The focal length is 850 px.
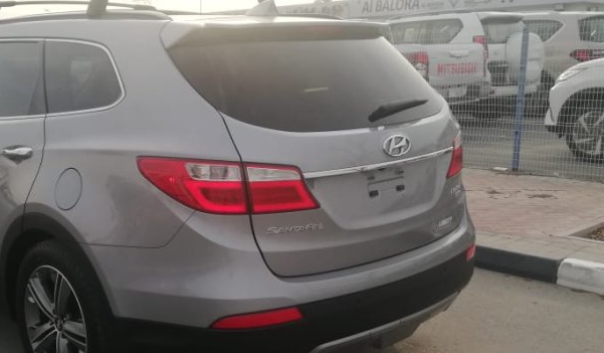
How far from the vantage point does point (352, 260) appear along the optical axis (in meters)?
3.28

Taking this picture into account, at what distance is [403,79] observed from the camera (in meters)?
3.87

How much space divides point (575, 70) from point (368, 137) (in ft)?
24.3

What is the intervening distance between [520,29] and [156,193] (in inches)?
571

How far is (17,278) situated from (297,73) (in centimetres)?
159

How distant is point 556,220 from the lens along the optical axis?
7.14 meters

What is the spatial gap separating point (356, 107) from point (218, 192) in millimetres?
770

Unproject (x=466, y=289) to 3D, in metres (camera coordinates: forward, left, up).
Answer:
(5.59, -1.05, -0.72)

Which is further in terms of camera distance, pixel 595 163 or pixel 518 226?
pixel 595 163

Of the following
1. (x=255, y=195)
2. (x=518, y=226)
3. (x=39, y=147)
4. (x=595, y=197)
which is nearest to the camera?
(x=255, y=195)

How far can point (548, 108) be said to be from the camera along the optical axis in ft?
33.7

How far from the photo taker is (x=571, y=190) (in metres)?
8.70

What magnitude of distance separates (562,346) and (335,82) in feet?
6.63

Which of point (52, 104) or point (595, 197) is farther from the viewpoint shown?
point (595, 197)

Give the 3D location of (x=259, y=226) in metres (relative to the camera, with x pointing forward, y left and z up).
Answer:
(3.05, 0.15, -0.18)

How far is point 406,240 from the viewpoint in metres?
3.51

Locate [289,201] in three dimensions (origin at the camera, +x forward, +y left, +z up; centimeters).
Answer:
(309, 4, -9)

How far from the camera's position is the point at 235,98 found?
323 centimetres

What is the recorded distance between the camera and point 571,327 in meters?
4.87

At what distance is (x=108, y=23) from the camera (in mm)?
3660

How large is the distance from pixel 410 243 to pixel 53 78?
1743 mm

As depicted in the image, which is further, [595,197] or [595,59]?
[595,59]

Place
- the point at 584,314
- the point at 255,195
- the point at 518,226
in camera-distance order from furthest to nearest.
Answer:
the point at 518,226 → the point at 584,314 → the point at 255,195
